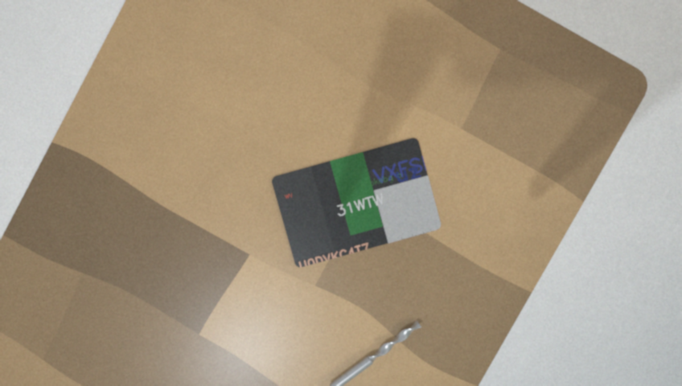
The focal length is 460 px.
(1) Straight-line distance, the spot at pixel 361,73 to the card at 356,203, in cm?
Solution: 7.3
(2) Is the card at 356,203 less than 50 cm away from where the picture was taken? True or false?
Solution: True
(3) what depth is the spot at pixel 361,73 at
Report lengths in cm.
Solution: 26.0
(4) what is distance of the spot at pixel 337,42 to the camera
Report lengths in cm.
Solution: 25.9
